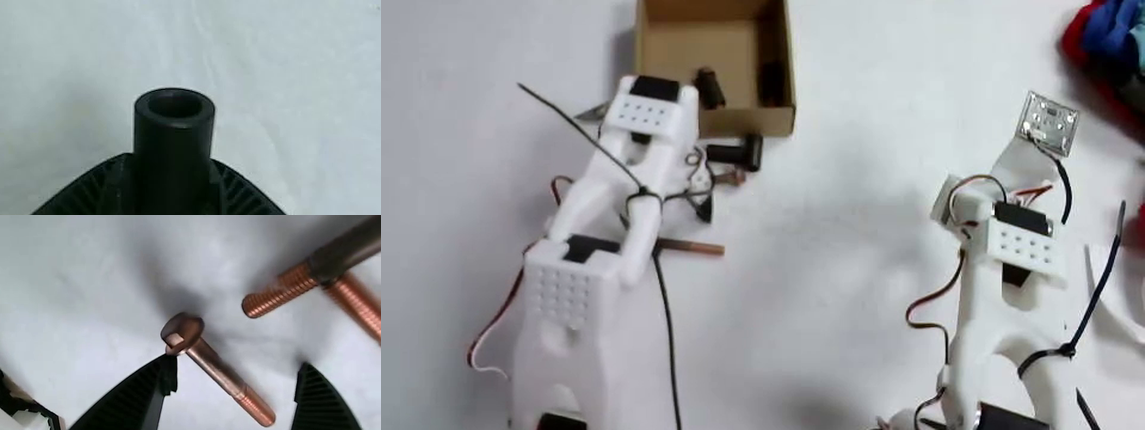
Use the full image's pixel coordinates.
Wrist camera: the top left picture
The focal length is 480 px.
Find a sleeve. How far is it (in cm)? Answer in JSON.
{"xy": [172, 152], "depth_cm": 11.3}
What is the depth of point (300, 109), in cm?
17.2
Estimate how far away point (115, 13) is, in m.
0.181
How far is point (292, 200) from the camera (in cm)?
16.9
